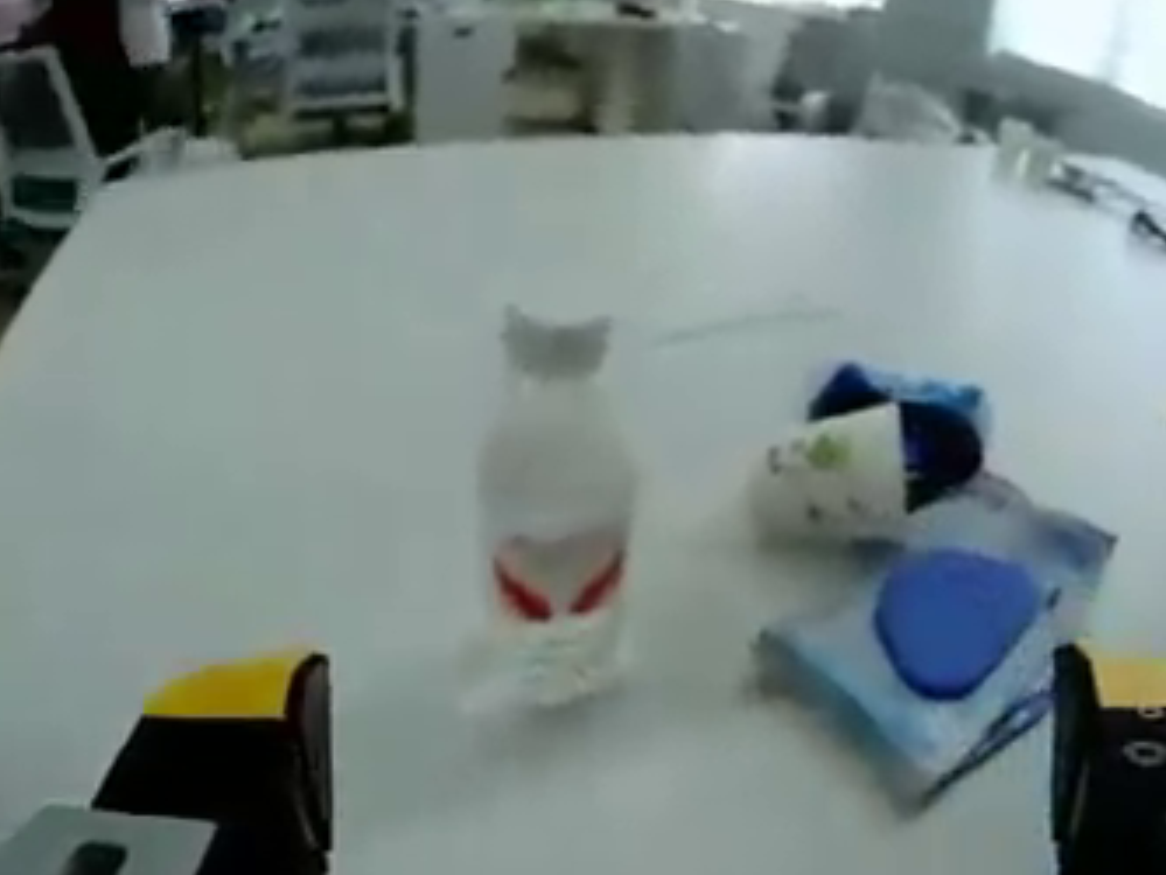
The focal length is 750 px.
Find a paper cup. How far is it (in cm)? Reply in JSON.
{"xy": [828, 481], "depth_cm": 35.6}
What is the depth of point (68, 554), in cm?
29.7
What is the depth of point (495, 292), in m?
0.620
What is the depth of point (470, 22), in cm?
283.2
